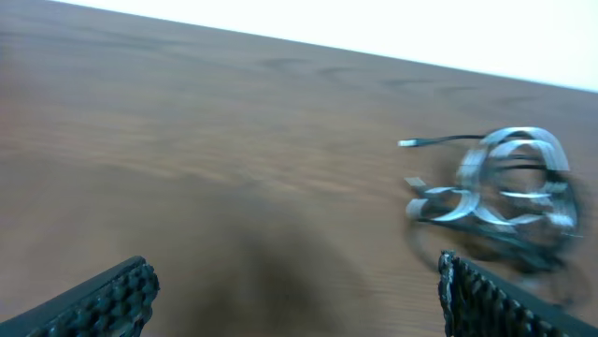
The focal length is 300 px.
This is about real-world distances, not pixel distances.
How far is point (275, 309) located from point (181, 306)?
0.069 m

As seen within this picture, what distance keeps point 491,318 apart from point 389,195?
259mm

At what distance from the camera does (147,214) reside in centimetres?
27.0

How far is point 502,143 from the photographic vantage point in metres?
0.302

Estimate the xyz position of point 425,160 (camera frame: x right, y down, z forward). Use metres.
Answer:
(0.155, -0.010, 0.380)

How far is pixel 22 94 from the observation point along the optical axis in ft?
1.153

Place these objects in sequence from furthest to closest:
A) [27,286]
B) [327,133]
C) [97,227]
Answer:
1. [327,133]
2. [97,227]
3. [27,286]

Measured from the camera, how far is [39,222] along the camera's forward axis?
0.251 metres

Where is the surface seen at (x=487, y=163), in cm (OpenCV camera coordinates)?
(18.5, -0.5, 30.0)

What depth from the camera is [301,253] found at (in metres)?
0.268

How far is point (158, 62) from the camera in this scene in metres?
0.438

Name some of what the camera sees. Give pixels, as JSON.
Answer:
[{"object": "cables", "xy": [505, 202]}]

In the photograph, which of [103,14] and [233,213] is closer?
[233,213]

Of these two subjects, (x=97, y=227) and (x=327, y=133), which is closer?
(x=97, y=227)

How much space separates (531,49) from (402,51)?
23.6 cm

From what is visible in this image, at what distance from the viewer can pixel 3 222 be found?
24.6cm

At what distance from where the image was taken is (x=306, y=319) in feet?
0.756

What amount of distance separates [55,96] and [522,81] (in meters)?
0.762
